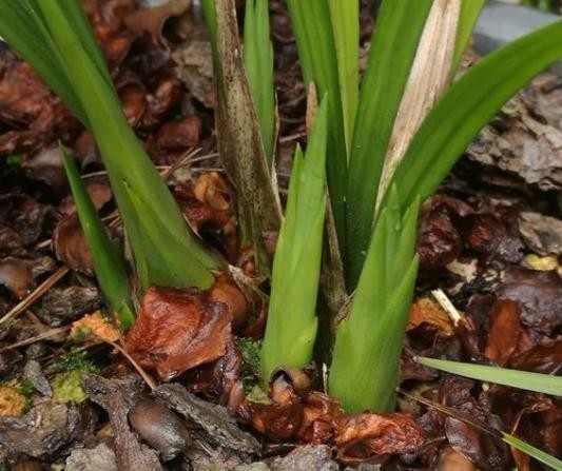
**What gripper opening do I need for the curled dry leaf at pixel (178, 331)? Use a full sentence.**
Width-wise, the curled dry leaf at pixel (178, 331) comes in at 0.039 meters.

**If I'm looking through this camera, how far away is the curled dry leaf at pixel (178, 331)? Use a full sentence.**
The z-distance from the camera to the curled dry leaf at pixel (178, 331) is 0.476 meters.

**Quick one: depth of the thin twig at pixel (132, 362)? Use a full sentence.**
The camera is separated from the thin twig at pixel (132, 362) by 0.480 meters.

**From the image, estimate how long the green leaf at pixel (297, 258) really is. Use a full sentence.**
The overall length of the green leaf at pixel (297, 258) works out to 0.095 meters.

